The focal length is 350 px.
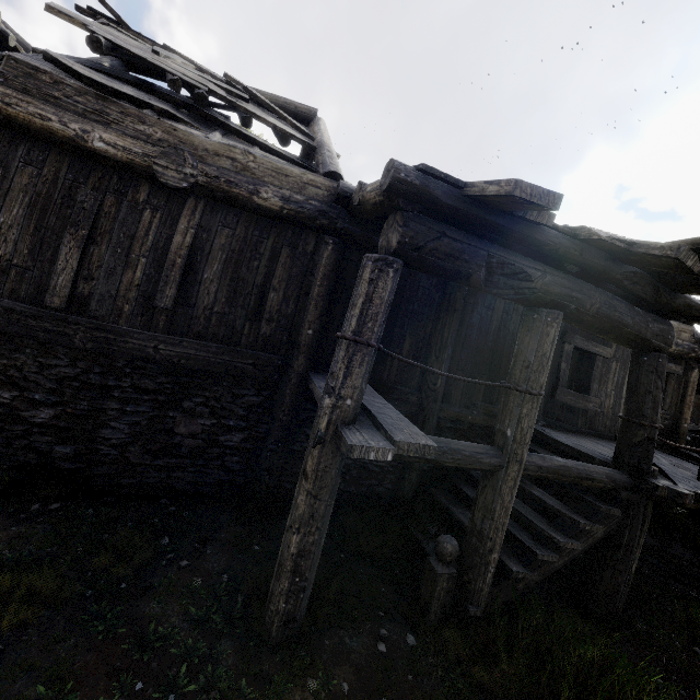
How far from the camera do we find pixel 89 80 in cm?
468

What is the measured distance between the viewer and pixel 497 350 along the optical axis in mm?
6789

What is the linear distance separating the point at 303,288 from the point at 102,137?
10.4ft

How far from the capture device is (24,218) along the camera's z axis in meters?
4.41

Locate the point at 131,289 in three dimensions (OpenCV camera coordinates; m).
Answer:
(-2.99, -0.83, 4.79)

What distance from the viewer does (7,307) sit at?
14.4 feet

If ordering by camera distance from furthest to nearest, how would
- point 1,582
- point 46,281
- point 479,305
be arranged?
point 479,305, point 46,281, point 1,582

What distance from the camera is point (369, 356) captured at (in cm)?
357

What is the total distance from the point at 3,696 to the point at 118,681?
765 mm

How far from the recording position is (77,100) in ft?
14.6

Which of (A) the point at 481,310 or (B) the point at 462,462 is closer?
(B) the point at 462,462

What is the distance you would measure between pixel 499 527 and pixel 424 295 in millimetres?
3683

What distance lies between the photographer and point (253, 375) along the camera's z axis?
5398 mm

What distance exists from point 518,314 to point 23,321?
7.87 m

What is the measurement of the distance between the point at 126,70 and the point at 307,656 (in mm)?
11686

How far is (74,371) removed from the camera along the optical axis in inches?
184

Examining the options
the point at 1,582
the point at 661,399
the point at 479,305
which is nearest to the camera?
the point at 1,582

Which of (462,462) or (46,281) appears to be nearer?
(462,462)

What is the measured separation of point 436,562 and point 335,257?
14.5 feet

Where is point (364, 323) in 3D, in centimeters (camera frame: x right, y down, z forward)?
(15, -27, 352)

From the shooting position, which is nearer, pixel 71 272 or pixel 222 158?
pixel 71 272

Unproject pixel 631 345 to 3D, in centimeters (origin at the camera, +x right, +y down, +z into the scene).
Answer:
(396, -7, 492)

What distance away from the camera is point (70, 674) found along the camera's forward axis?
290 cm
